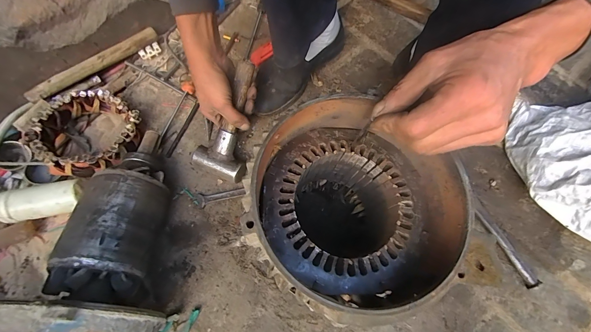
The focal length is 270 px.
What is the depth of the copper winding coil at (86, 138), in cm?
47.8
